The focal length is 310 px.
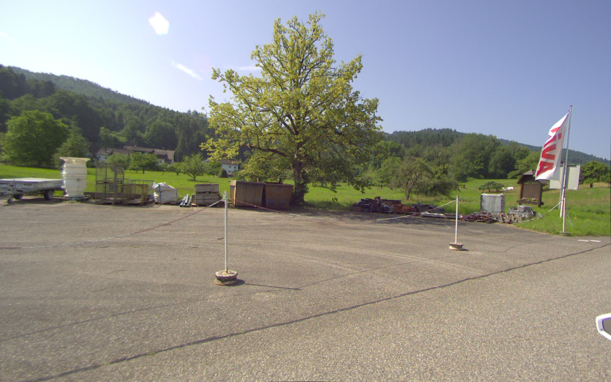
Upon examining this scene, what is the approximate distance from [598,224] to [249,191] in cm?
1539

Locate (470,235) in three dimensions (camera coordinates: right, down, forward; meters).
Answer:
(5.43, 1.34, 10.47)

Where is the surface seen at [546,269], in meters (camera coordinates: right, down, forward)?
(4.70, 1.45, 6.17)

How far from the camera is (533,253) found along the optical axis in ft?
25.2

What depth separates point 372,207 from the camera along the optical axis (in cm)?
1775

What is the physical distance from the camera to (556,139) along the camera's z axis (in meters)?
16.3

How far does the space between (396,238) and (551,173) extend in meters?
12.6

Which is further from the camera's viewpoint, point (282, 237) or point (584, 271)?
point (282, 237)

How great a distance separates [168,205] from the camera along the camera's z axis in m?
15.0

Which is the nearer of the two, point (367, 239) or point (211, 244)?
point (211, 244)

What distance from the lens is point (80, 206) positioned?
12914 millimetres

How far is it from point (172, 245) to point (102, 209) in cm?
721

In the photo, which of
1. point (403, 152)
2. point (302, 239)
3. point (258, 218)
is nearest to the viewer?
point (302, 239)

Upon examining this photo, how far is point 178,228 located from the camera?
9.16m

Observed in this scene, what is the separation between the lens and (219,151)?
19.2 m

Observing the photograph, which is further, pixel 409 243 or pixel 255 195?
pixel 255 195

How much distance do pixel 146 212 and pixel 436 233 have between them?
35.2 ft

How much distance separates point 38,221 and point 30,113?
8254cm

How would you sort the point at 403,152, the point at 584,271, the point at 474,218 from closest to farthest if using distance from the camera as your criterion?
the point at 584,271 < the point at 474,218 < the point at 403,152

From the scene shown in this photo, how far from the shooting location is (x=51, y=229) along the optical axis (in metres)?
8.14

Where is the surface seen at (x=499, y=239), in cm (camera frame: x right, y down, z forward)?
(593, 138, 968)

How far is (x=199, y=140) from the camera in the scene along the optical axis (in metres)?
17.6

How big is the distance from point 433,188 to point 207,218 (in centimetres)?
6849
